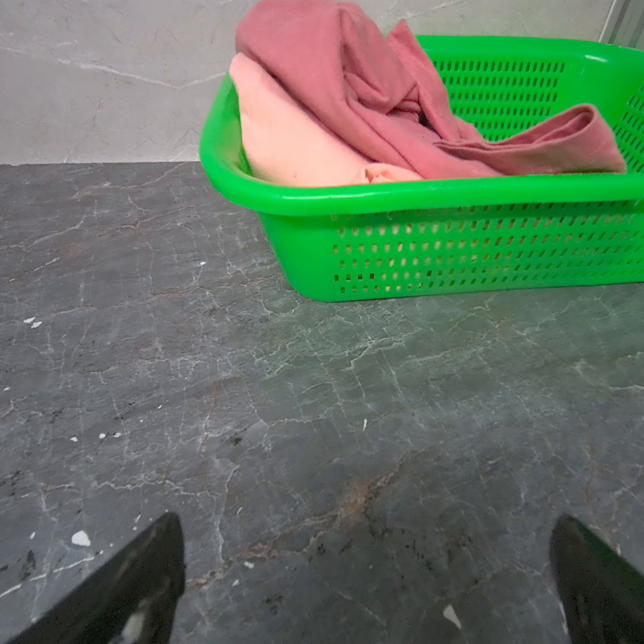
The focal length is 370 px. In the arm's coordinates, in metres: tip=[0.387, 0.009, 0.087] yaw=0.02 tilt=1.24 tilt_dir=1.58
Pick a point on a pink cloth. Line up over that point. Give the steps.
Pink cloth: at (368, 83)
Going straight down, the gripper lands at: (360, 596)
Error right in the image: about 0.000 m
Error up in the image: about 0.229 m
Image right, in the arm's axes = (cos(yaw), sin(yaw)) = (cos(0.02), sin(0.02)) = (1.000, 0.020)
Image up, in the arm's axes = (-sin(yaw), cos(yaw)) = (-0.020, 1.000)
Move = error right * image right + error up * image up = 0.000 * (1.000, 0.020) + 0.229 * (-0.020, 1.000) = (-0.005, 0.229) m
Goal = tip + move = (0.387, 0.009) + (-0.005, 0.229) = (0.382, 0.238) m
Length of the move = sqrt((-0.005)^2 + 0.229^2) = 0.229 m
Lined up to begin with (within 0.02 m)? 0.229 >= 0.02, so no
